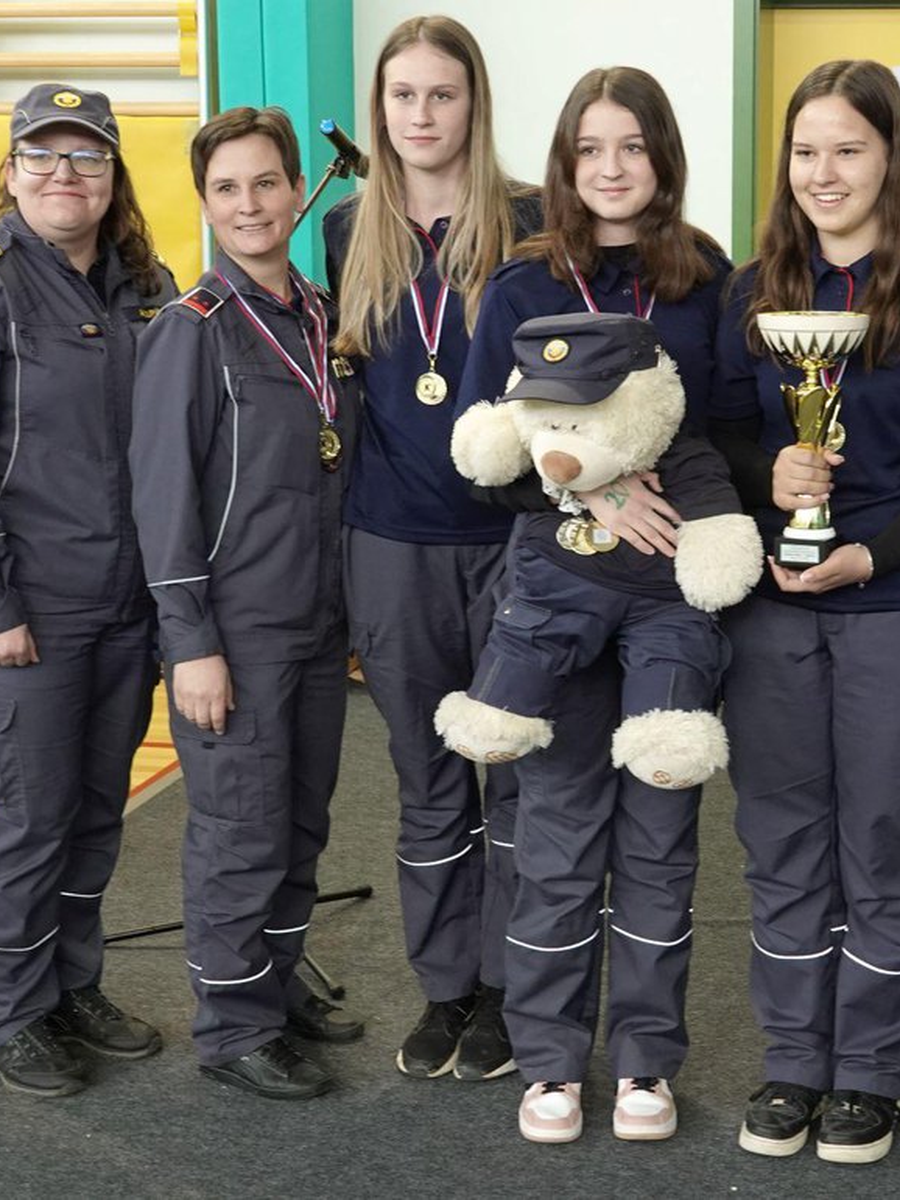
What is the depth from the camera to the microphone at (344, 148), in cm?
282.8
